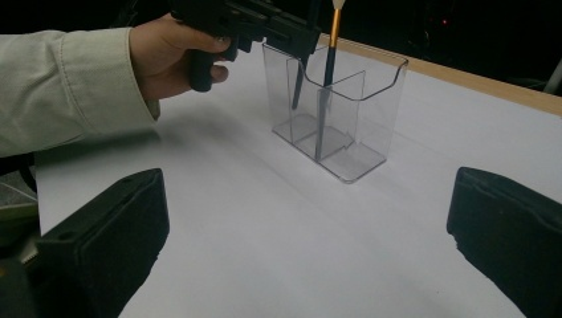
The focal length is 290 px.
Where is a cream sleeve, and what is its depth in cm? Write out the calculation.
Location: (70, 98)
Endpoints: (70, 32), (80, 138)
Apparent span = √((80 − 70)² + (138 − 32)²) = 106 px
Real span ≈ 10.6 cm
Depth = focal length × real span / apparent span = 290 × 10.6 / 106 = 29.0 cm
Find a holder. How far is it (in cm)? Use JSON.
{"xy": [334, 119], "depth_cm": 24.0}
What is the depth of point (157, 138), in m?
0.350
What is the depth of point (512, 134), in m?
0.312
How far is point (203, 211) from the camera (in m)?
0.255
